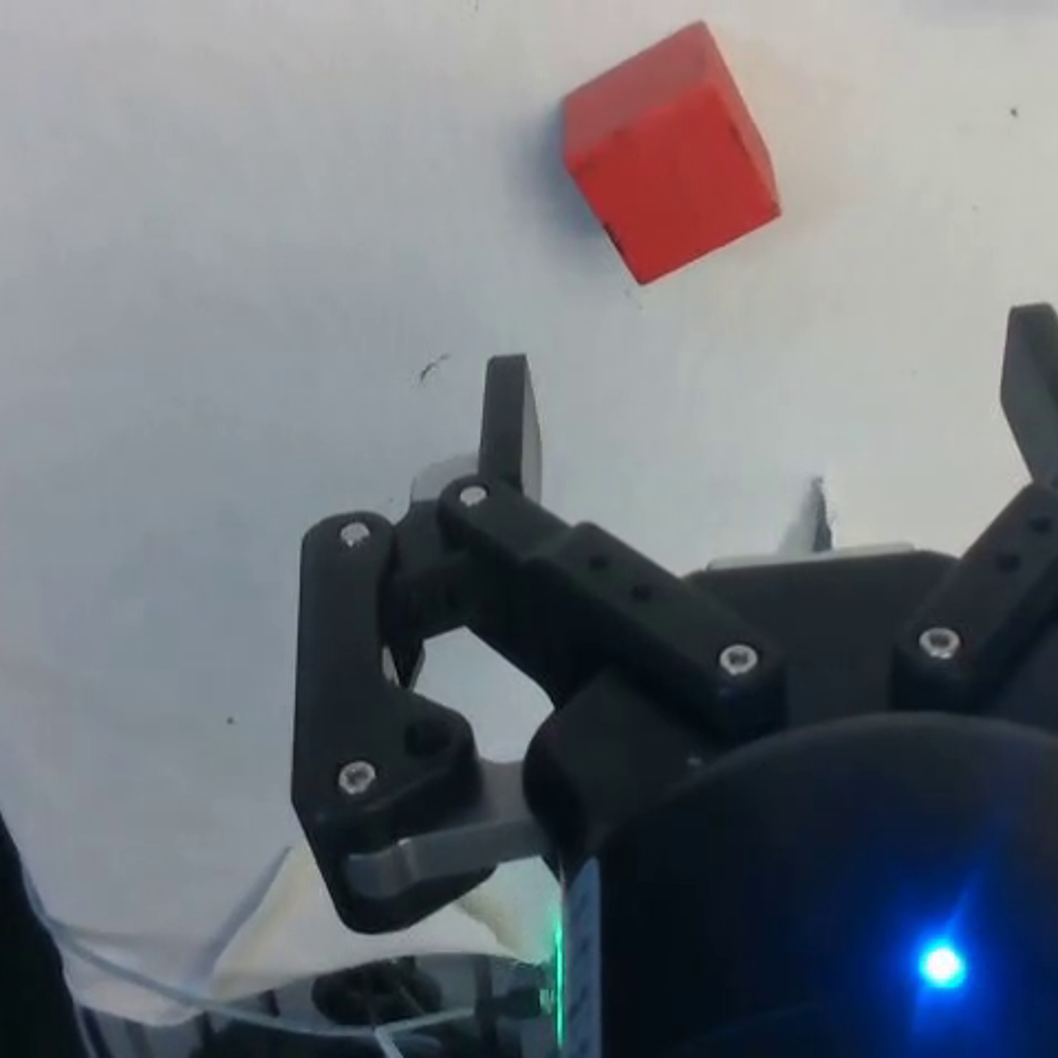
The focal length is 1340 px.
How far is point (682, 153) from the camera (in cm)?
38.6
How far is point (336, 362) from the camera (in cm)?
49.4
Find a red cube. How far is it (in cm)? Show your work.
Pixel: (671, 150)
Edges: (620, 64), (713, 249)
Size in pixels = sqrt((713 - 620)^2 + (249 - 64)^2) = 207 px
Physical size: about 6.5 cm
Distance from the camera = focal length * physical size / size in pixels = 1340 * 6.5 / 207 = 42.1 cm
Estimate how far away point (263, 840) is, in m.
0.665
